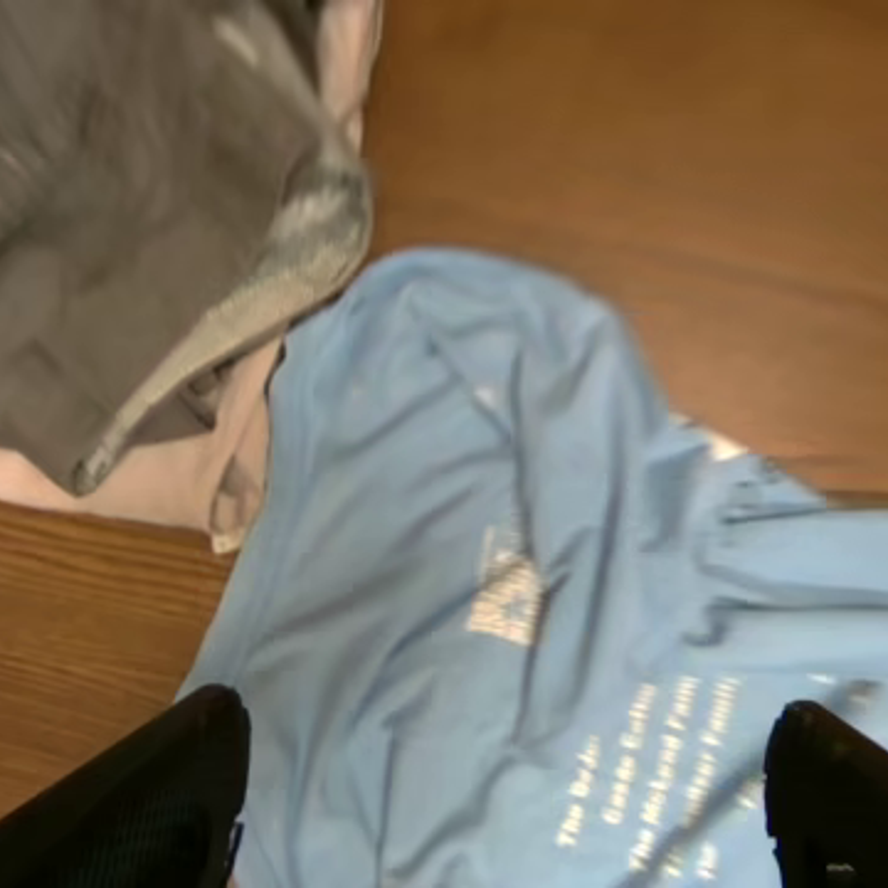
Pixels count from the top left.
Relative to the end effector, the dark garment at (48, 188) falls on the left.
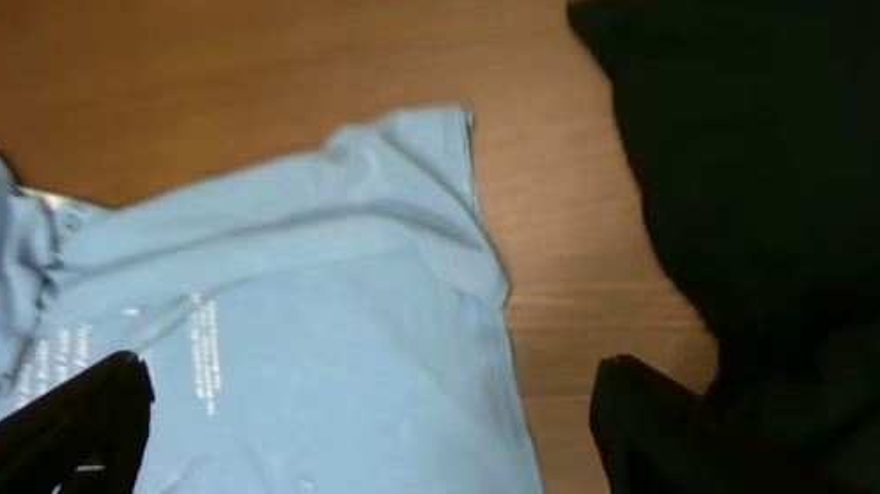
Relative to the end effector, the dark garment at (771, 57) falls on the right.
